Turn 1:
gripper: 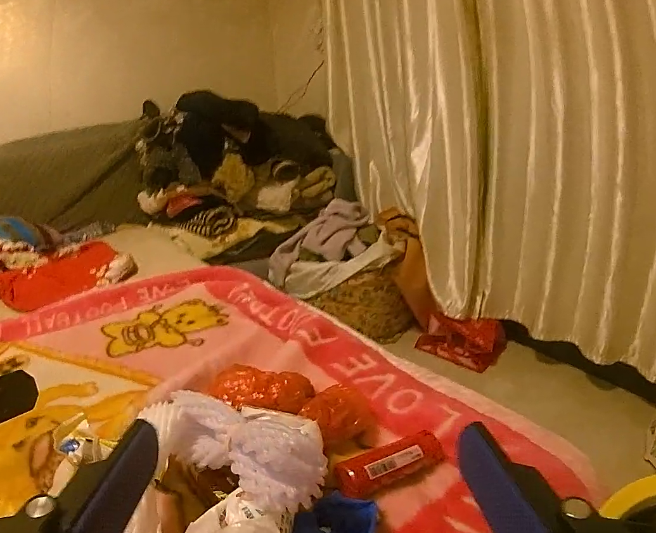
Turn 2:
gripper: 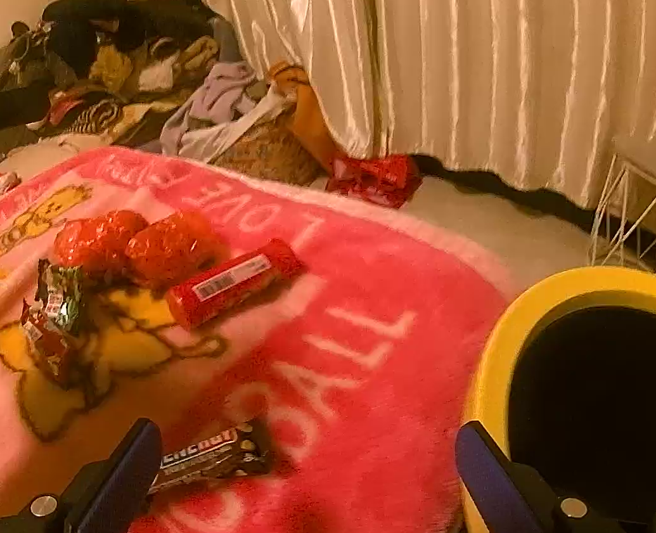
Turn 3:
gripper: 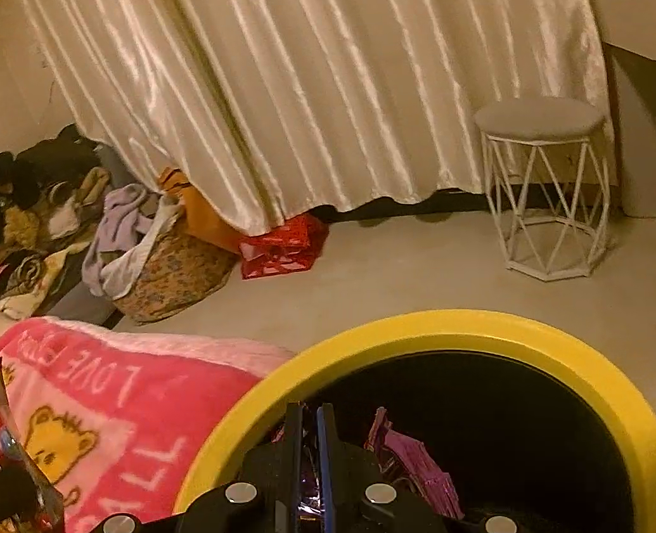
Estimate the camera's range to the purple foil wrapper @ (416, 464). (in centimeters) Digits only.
12.1
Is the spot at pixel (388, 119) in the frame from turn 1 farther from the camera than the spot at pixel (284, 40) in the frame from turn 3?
Yes.
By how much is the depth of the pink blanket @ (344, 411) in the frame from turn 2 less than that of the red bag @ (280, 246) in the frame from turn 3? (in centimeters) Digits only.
131.8
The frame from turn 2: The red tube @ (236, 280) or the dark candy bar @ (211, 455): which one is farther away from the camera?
red tube
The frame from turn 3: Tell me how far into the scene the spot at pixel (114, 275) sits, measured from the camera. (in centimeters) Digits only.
136.0
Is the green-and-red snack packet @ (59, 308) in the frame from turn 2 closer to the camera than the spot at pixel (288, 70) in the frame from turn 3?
Yes.
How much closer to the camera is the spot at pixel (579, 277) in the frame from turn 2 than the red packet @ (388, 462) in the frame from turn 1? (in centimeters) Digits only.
5.2
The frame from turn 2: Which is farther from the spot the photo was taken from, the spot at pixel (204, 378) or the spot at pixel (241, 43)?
spot at pixel (241, 43)
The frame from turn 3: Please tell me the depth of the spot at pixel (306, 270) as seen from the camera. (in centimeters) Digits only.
143.9
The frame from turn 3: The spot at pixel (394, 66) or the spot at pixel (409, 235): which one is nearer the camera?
spot at pixel (394, 66)
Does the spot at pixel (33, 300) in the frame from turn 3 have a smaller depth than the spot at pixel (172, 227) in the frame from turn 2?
No.
